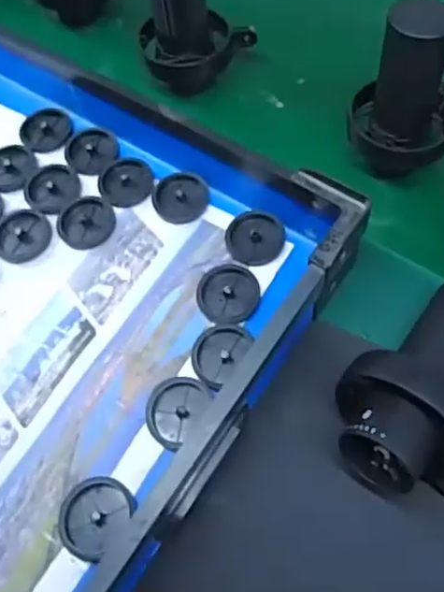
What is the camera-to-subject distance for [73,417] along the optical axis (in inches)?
19.36

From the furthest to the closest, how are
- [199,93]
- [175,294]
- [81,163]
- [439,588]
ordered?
[199,93]
[81,163]
[175,294]
[439,588]

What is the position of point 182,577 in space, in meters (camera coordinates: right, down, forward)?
(-0.026, 0.194, 0.440)

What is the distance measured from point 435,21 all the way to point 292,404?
0.32 m

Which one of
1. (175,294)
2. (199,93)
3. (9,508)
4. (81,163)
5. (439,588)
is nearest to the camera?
(439,588)

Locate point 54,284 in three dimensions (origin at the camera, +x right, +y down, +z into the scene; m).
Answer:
(-0.149, -0.011, 0.548)

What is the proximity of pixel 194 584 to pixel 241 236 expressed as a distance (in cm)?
27.5

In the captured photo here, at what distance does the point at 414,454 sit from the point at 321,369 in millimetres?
122

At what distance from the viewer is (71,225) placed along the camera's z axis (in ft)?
1.86

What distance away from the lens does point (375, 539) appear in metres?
0.44

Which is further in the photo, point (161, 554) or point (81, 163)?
point (81, 163)

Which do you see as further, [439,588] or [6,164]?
[6,164]

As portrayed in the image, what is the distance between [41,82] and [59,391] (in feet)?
1.05

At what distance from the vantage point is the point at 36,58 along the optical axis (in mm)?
609

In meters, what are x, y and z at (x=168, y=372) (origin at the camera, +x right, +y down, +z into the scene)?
(-0.043, 0.061, 0.499)

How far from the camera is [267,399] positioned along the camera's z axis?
48.8cm

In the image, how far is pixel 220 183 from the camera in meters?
0.57

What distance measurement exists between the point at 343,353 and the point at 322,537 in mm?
137

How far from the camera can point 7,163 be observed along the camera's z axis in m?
0.60

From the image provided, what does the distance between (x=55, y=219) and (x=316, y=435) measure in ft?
1.01

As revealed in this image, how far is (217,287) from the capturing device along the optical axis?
0.52 m

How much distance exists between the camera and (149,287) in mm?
535

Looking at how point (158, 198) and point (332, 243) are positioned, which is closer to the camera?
point (332, 243)
